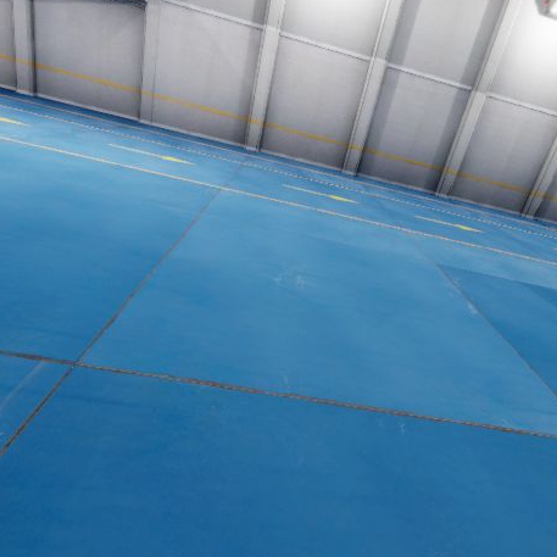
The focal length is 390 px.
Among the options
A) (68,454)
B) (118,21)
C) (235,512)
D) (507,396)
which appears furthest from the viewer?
(118,21)

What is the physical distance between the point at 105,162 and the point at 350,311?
20.4 feet

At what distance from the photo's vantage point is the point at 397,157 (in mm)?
15103

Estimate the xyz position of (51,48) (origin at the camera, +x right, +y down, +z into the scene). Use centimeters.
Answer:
(-773, -796, 1438)

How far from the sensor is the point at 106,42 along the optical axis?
46.7ft

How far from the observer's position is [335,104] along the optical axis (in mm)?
14449

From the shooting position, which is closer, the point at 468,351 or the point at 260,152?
the point at 468,351

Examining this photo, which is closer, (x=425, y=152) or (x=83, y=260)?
(x=83, y=260)

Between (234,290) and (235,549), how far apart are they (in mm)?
2578

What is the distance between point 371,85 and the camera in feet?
45.7

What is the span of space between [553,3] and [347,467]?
17191 mm

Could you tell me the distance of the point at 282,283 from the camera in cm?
451

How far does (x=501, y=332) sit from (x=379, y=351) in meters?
2.00

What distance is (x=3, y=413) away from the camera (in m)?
2.25

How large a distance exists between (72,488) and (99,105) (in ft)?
52.5

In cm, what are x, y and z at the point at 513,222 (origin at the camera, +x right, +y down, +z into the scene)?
(866, -205, 1350)

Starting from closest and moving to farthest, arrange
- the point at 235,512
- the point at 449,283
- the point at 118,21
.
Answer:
the point at 235,512
the point at 449,283
the point at 118,21

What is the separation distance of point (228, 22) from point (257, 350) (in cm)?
1405

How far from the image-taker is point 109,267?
4.03 metres

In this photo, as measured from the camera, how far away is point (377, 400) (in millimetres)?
2904

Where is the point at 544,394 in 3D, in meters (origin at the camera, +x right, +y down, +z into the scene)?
(2.49, 1.09, 3.41)

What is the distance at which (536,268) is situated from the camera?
781 centimetres

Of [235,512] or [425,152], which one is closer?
[235,512]
